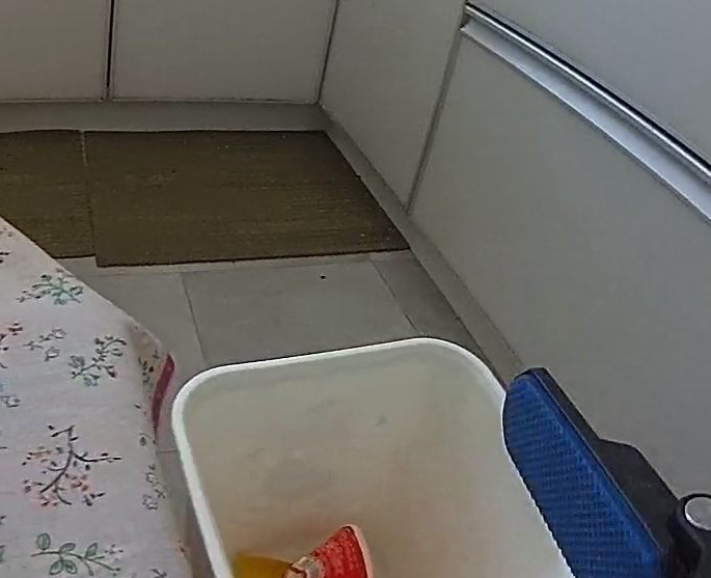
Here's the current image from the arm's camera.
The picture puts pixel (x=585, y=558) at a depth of 8.6 cm.
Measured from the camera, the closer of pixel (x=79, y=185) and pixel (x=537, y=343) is pixel (x=537, y=343).
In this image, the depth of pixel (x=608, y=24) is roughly 56.4 cm.
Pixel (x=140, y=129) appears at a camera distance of 113.0 cm.
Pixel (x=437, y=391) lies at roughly 48.5 cm from the camera.
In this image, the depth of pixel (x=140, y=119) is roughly 111.2 cm.
